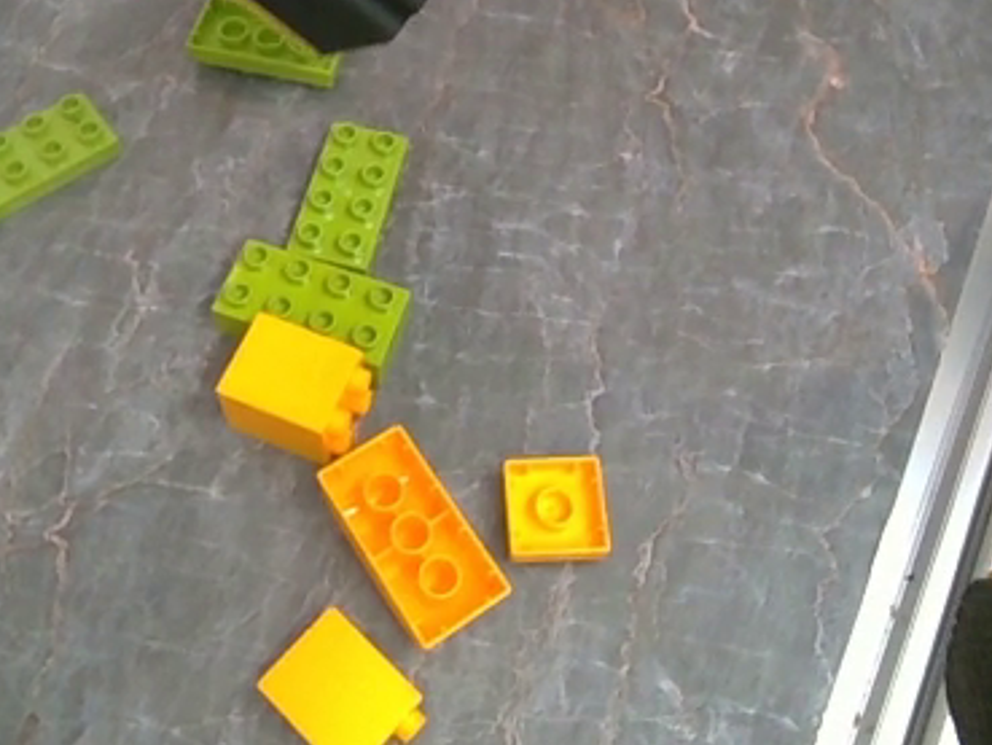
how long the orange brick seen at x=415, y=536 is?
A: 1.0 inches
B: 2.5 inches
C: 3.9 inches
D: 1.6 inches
B
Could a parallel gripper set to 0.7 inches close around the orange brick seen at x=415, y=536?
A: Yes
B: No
B
